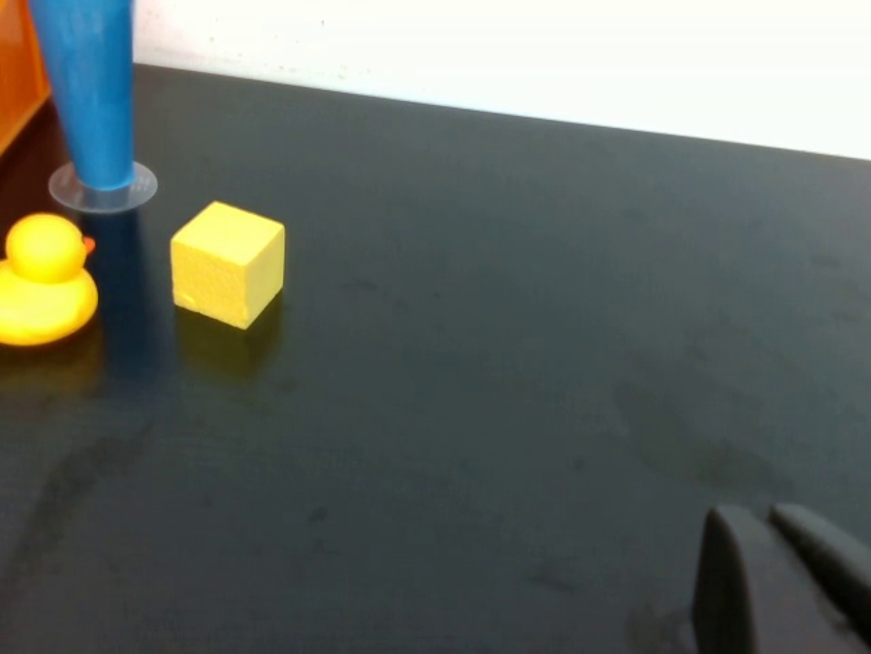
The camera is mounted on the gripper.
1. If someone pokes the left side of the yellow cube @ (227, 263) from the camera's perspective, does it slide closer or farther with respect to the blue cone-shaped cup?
farther
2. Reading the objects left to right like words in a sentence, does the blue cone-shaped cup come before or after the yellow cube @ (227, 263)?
before
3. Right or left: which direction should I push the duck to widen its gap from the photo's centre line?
left
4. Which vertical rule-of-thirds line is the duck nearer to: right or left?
left
